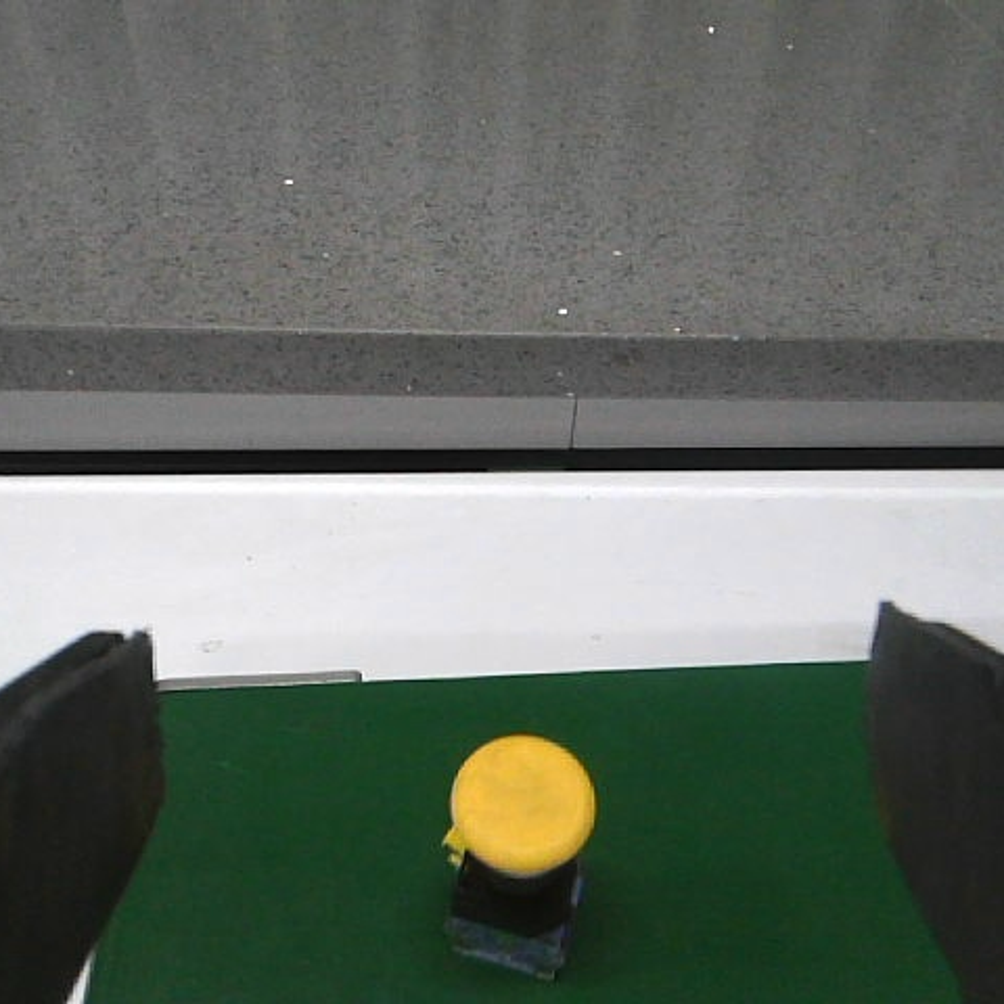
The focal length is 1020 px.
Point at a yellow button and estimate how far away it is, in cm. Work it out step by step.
Position in the image: (521, 795)
Edges: (456, 775), (588, 834)
Span in pixels = √((588 − 456)² + (834 − 775)²) = 145 px
True span ≈ 3.6 cm
Distance from the camera = focal length × true span / span in pixels = 1020 × 3.6 / 145 = 25.3 cm
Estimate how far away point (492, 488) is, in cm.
56.6
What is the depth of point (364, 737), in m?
0.365
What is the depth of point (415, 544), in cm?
53.0
